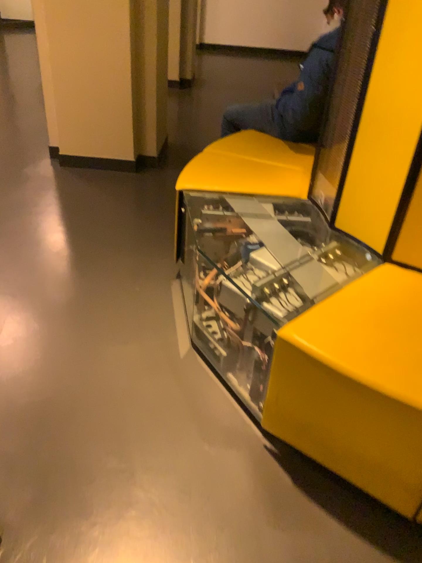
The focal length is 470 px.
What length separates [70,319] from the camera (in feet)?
6.78

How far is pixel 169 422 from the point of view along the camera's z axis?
1.65 meters

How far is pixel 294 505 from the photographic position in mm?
1429

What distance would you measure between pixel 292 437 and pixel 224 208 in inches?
39.2

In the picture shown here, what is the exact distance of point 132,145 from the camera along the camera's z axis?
10.9ft

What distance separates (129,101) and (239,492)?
260 cm

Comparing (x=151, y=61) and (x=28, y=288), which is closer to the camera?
(x=28, y=288)

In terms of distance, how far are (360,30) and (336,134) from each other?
14.3 inches

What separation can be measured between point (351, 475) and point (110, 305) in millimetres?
1263

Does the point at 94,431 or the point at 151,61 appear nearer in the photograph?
the point at 94,431

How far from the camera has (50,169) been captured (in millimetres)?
3430

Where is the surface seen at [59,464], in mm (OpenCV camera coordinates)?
(-475, 593, 1479)

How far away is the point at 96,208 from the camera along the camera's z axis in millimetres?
2949

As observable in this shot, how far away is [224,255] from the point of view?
185 centimetres

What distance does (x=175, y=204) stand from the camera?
2240 mm

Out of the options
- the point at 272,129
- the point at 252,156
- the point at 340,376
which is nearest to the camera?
the point at 340,376

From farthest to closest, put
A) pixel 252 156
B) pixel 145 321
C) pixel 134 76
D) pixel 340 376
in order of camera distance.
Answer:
pixel 134 76, pixel 252 156, pixel 145 321, pixel 340 376

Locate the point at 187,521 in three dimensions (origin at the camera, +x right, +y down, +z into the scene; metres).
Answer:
(-0.07, 0.71, 1.36)

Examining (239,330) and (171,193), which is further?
(171,193)

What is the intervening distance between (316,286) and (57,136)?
252cm

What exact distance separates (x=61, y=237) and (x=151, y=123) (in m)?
1.17

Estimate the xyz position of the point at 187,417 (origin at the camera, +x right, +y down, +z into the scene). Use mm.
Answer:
(-83, 505, 1667)

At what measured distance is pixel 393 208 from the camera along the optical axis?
1.58m
